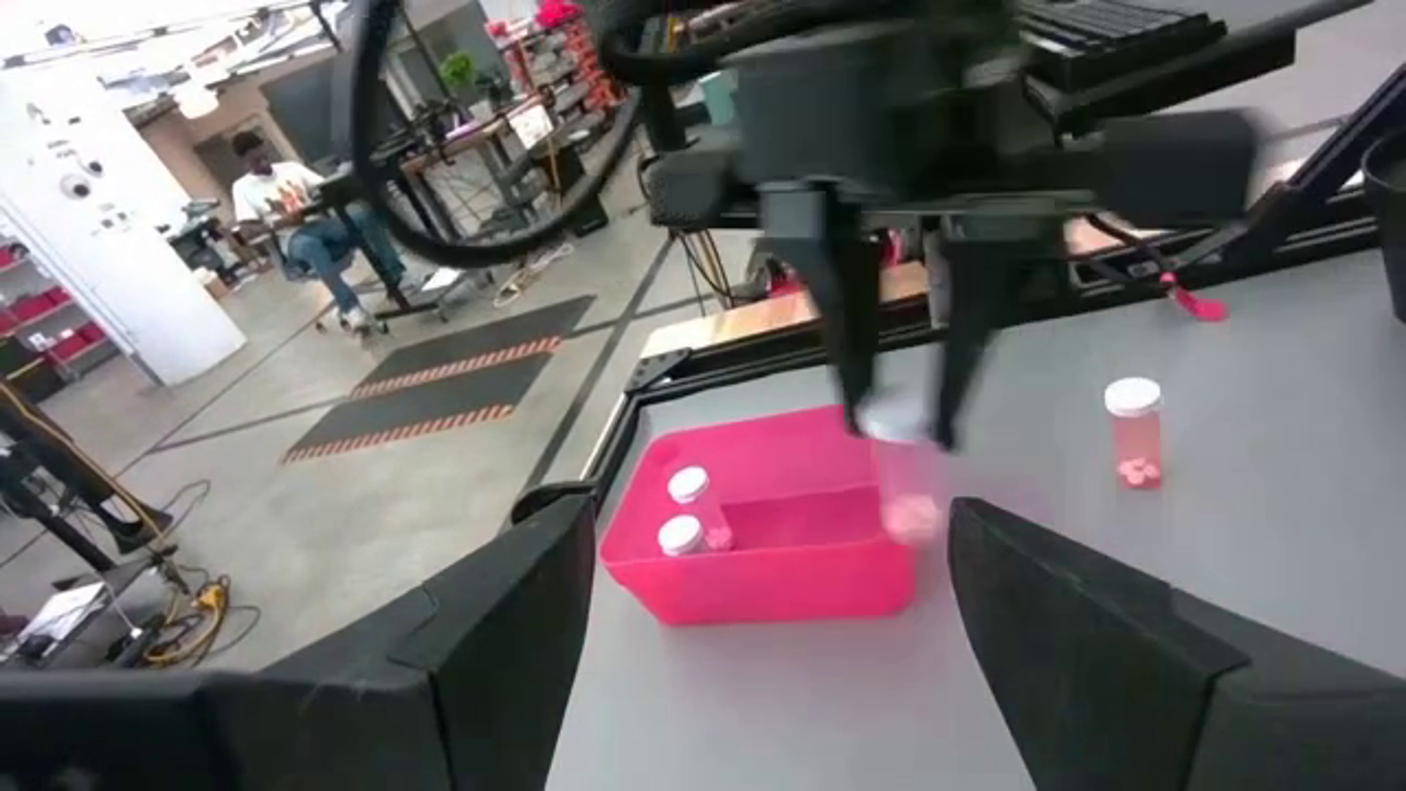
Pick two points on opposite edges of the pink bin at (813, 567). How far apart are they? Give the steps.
Actual size ~ 13.7 cm
Opposite edges: (750, 419), (759, 621)
Size in the image = sqrt((759 - 750)**2 + (621 - 419)**2) = 202 px
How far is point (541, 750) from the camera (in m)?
0.083
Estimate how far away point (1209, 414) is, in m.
0.422
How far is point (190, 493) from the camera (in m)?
3.421
